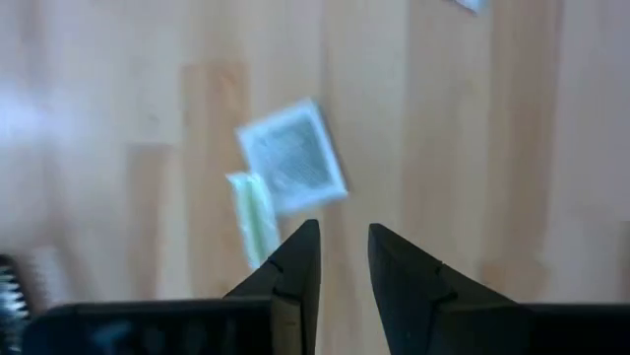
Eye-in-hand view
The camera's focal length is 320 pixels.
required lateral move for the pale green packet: Left.
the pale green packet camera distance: 19.8 cm.
